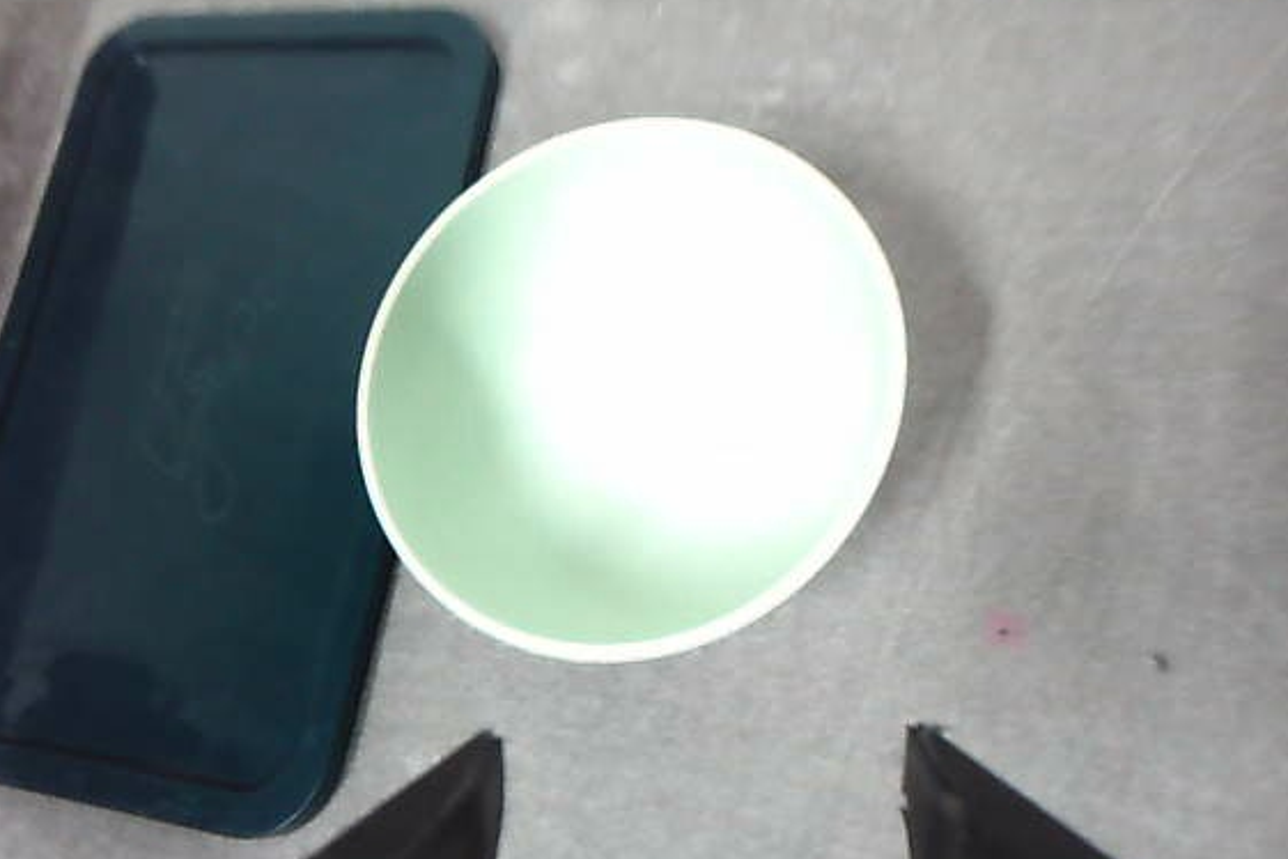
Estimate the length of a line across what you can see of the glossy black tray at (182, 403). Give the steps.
Actual size ≈ 26.5 cm
Edges: (112, 806), (285, 12)
Size in the image = √((285 − 112)² + (806 − 12)²) = 813 px
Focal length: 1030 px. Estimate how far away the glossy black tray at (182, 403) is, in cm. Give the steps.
Distance = focal length × actual size / size in the image = 1030 × 26.5 / 813 = 33.6 cm
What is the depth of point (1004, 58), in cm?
30.3
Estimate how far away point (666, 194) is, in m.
0.281
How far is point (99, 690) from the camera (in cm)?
31.9
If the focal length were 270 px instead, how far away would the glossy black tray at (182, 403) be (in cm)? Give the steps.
Distance = focal length × actual size / size in the image = 270 × 26.5 / 813 = 8.8 cm
